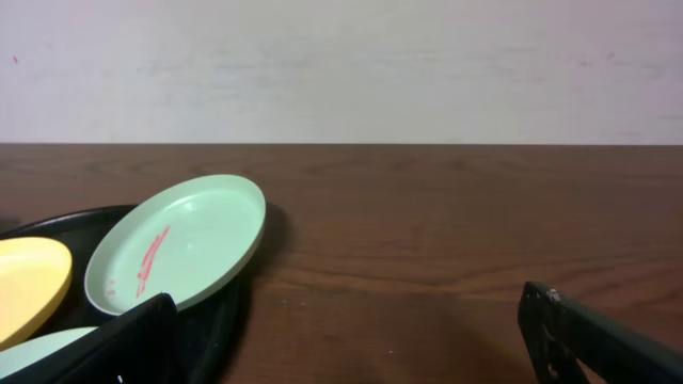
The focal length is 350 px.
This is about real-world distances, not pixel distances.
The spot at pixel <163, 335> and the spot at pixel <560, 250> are 39.1cm apart.
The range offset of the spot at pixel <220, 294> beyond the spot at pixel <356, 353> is 4.1cm.
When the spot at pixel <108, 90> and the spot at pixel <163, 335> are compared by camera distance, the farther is the spot at pixel <108, 90>.
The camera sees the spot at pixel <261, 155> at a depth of 60.3cm.
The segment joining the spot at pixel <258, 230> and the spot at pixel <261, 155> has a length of 29.4cm.
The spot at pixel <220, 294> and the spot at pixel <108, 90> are 52.0cm apart.
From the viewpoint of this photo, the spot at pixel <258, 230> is 33.3cm away.
